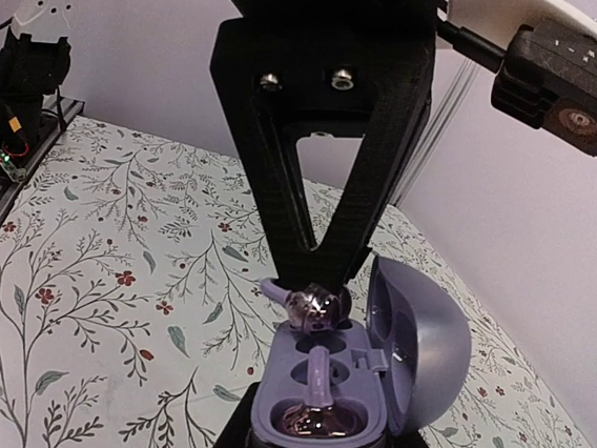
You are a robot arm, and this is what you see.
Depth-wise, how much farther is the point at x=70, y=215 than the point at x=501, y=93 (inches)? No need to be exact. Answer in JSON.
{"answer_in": 9}
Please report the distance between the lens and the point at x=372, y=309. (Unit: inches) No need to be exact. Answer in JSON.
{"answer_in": 4}
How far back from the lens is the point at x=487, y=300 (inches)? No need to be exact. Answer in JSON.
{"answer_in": 24}
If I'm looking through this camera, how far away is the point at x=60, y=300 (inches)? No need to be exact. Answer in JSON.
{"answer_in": 9}
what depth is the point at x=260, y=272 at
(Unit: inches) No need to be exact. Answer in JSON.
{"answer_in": 15}
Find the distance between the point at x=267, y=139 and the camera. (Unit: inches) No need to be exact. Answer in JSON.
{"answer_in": 4}
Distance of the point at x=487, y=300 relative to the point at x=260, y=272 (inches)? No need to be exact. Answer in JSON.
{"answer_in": 18}
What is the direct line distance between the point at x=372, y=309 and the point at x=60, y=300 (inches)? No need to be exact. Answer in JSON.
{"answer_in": 10}
